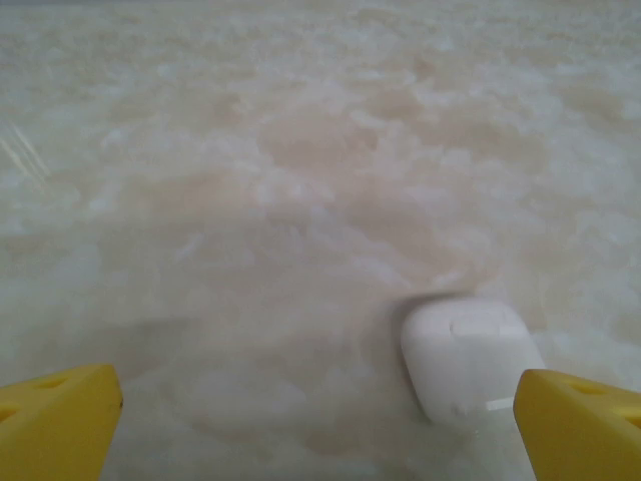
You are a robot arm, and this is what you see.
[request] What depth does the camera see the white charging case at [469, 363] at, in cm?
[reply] I'd say 12.8 cm.
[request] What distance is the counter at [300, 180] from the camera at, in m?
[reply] 0.214 m from the camera.
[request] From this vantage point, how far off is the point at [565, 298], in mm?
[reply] 167 mm, roughly.
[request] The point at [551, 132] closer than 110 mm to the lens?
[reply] No.
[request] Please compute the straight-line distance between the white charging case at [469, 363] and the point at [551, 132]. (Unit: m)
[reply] Somewhere around 0.181 m.
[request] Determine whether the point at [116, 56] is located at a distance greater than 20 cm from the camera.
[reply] Yes.
